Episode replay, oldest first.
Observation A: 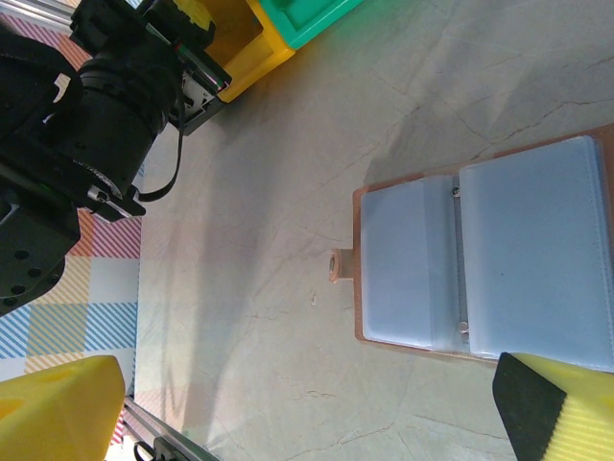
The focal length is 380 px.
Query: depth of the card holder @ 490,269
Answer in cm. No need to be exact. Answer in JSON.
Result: {"result_cm": 18}
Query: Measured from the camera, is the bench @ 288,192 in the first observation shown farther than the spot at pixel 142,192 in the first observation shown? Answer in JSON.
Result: {"result": false}
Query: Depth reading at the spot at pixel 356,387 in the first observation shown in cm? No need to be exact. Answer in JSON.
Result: {"result_cm": 26}
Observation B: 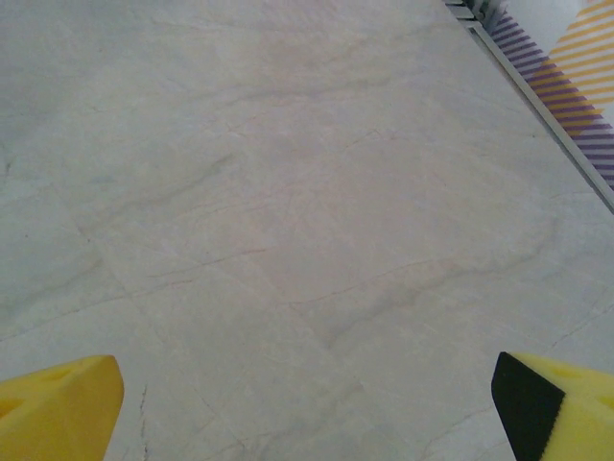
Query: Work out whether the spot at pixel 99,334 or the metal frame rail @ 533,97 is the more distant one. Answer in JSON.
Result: {"result": "metal frame rail @ 533,97"}
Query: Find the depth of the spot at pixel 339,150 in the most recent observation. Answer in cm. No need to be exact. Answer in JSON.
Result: {"result_cm": 25}
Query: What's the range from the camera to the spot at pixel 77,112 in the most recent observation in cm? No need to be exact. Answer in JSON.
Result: {"result_cm": 24}
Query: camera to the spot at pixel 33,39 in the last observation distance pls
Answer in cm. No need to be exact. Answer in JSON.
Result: {"result_cm": 27}
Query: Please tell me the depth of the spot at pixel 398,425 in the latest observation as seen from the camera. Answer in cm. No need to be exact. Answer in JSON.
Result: {"result_cm": 16}
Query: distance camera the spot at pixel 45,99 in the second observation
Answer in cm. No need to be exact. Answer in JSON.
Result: {"result_cm": 24}
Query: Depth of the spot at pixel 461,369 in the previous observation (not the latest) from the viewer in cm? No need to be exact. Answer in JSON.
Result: {"result_cm": 20}
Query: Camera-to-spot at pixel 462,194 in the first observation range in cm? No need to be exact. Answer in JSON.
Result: {"result_cm": 20}
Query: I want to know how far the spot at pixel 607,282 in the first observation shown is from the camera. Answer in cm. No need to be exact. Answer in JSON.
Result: {"result_cm": 14}
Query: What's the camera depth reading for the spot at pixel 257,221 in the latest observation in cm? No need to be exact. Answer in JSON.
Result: {"result_cm": 21}
